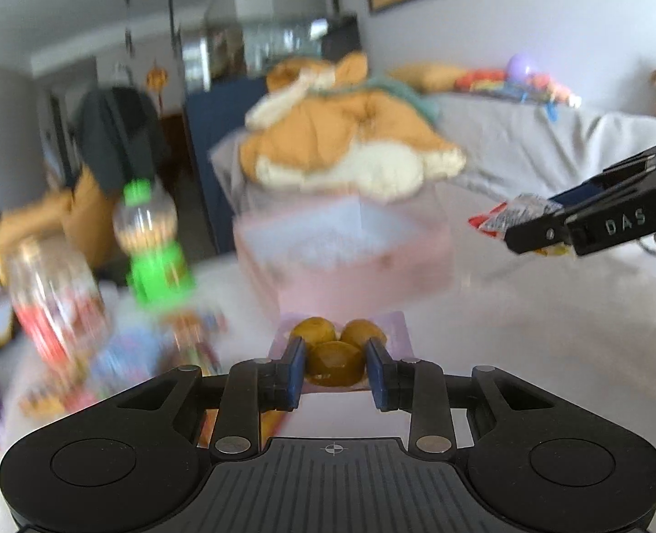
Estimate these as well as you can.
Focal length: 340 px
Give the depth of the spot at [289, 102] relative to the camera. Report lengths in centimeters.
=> 116.2
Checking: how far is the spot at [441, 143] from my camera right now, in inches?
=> 38.9
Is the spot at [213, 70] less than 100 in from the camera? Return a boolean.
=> True
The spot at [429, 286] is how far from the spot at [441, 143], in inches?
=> 31.3
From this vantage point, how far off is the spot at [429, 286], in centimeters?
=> 35.3
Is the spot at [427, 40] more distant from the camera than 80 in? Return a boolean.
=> False
